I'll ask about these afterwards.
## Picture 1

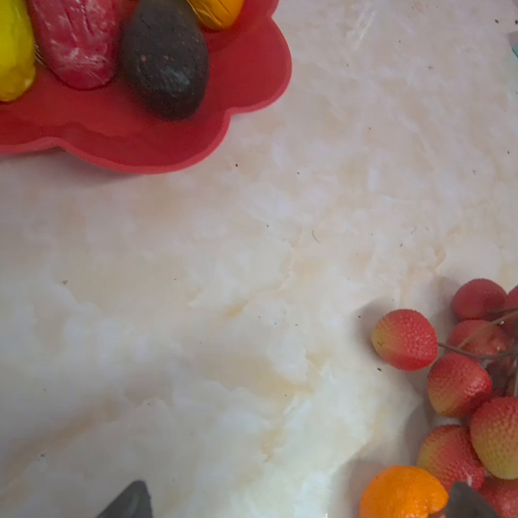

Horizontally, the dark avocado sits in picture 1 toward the left.
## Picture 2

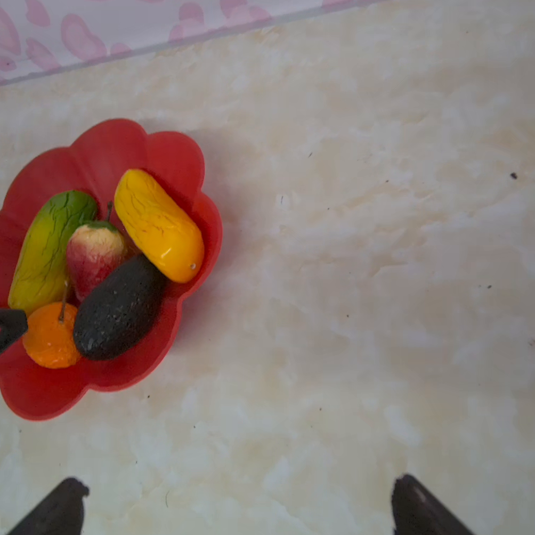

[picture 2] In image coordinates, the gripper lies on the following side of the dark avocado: right.
